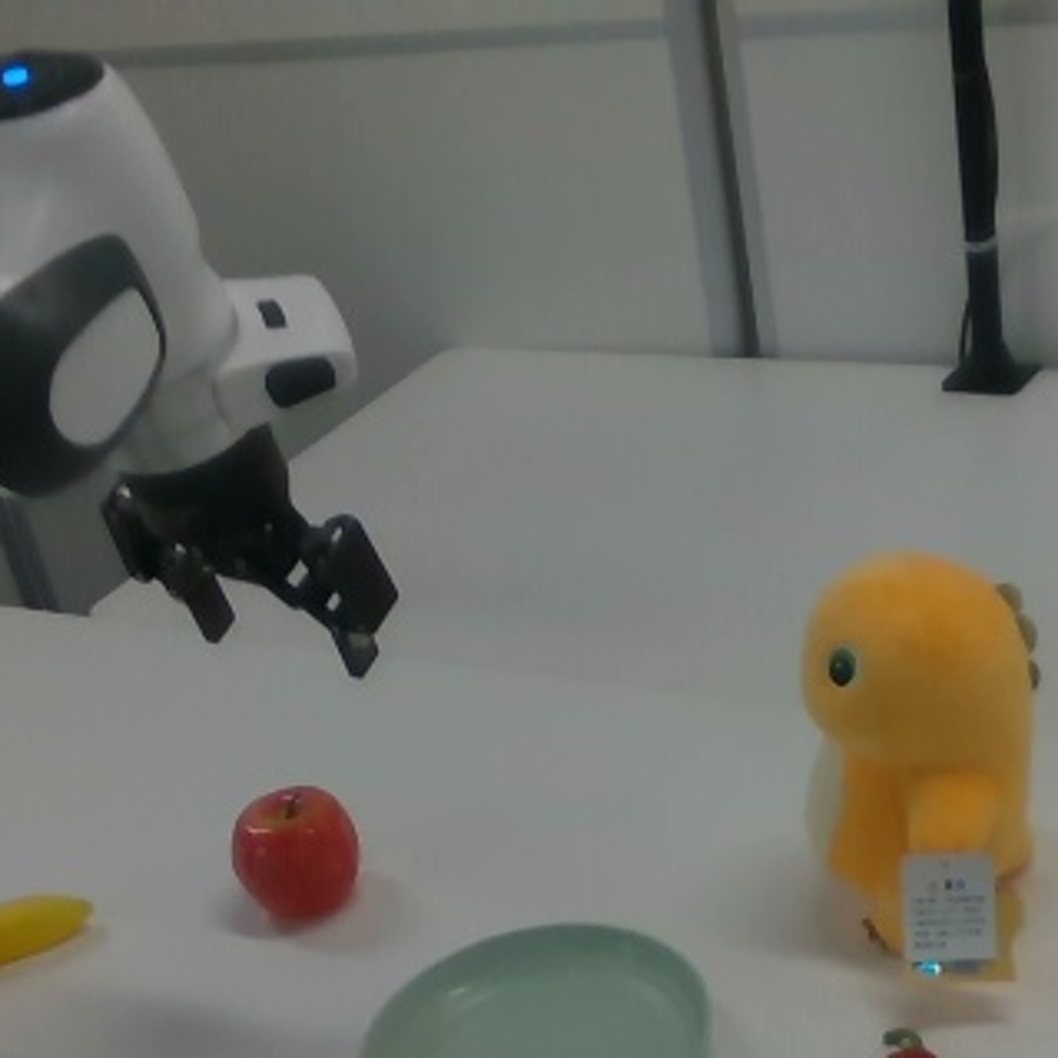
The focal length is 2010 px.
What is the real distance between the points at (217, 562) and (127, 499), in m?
0.056
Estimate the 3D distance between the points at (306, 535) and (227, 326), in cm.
11.9
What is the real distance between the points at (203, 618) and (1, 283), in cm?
31.5
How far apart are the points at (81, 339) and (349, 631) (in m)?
0.267
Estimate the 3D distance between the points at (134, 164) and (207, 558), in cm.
23.4
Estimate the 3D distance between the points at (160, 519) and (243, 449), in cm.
5.6
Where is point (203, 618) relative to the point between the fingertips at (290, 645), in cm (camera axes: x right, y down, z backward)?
-4.6, -1.4, 0.4
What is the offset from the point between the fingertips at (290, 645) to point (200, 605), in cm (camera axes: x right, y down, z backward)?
-4.6, -2.1, 0.9
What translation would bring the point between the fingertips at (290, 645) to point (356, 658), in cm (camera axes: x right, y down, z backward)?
4.1, 0.9, 3.1
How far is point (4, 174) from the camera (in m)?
0.794
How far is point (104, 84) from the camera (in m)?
0.817
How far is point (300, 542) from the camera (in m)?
0.995
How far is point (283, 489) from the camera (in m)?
0.986
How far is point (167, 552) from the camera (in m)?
1.070
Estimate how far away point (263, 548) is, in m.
1.000
